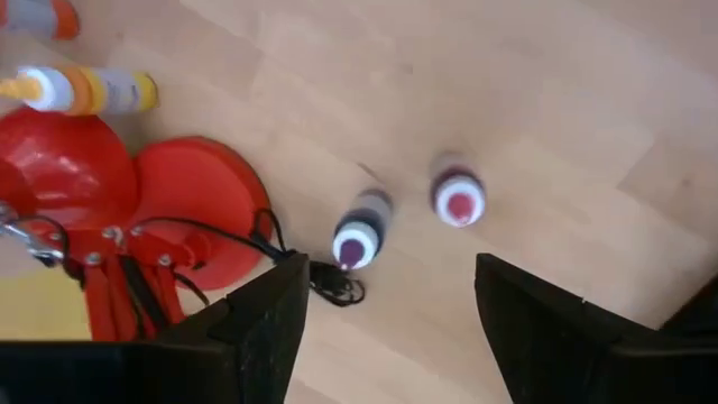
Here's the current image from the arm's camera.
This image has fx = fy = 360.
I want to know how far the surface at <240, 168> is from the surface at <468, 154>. 19.6 centimetres
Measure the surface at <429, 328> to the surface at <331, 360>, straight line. 10.9 centimetres
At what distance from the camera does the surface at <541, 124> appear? 28.3 centimetres
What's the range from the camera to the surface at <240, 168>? 32.1 centimetres
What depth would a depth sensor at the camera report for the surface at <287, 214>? 34.1 centimetres
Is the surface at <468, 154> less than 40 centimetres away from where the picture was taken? Yes
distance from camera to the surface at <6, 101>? 36.2 centimetres
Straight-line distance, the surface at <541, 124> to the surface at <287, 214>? 23.0 centimetres
